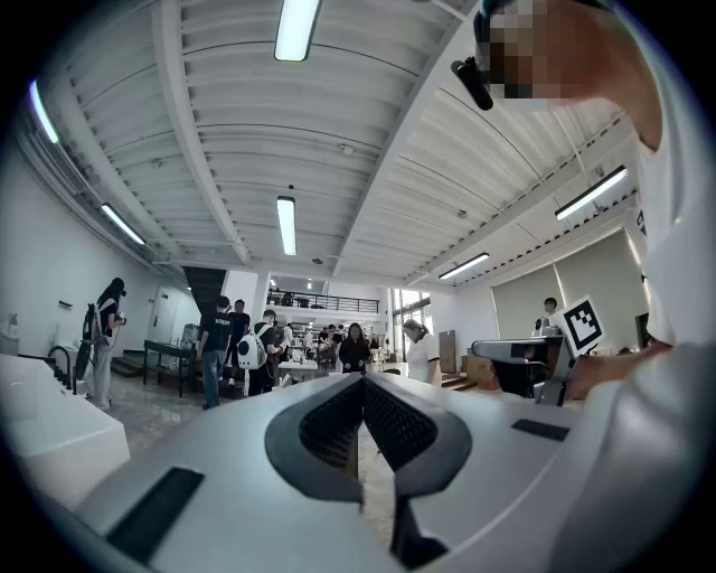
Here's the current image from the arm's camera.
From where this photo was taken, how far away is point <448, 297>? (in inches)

194.8 inches.

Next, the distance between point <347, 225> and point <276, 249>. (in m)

1.525 metres.

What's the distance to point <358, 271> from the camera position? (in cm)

394.0 centimetres.

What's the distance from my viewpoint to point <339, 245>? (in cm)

291.1 centimetres.

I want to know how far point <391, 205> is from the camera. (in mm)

1987 millimetres.

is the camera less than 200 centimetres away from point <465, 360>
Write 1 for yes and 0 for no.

0

